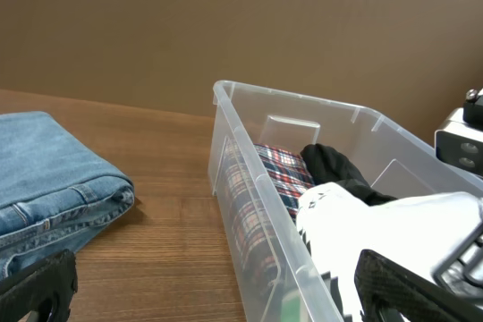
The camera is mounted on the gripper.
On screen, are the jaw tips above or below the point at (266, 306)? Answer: Above.
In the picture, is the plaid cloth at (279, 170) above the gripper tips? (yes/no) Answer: Yes.
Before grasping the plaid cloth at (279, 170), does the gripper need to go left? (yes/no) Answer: No.
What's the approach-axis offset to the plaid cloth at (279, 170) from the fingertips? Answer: 27.1 cm.
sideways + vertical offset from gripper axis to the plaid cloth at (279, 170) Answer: 8.0 cm right and 10.8 cm down.
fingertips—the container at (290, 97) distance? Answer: 37.3 cm.
